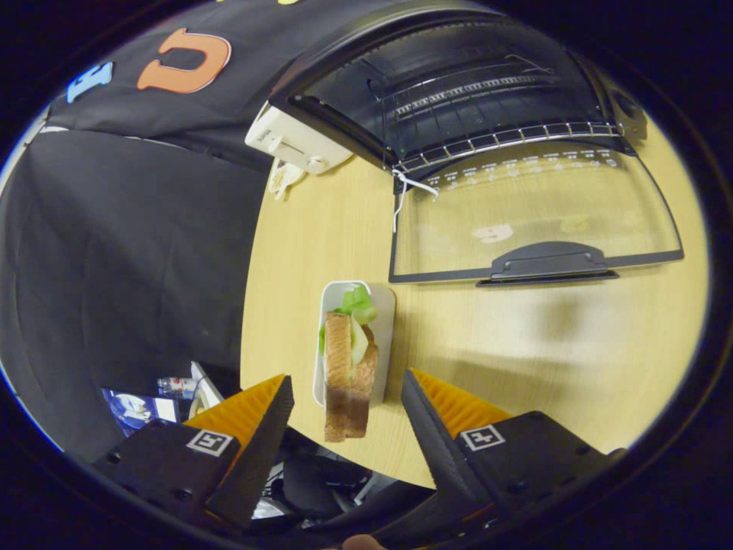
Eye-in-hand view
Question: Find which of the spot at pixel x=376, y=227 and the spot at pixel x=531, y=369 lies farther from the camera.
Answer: The spot at pixel x=376, y=227.

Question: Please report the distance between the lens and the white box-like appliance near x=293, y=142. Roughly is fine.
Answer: 28 centimeters.

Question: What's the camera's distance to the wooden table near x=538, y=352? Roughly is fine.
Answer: 15 centimeters.

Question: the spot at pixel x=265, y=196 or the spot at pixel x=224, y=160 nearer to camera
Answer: The spot at pixel x=265, y=196.

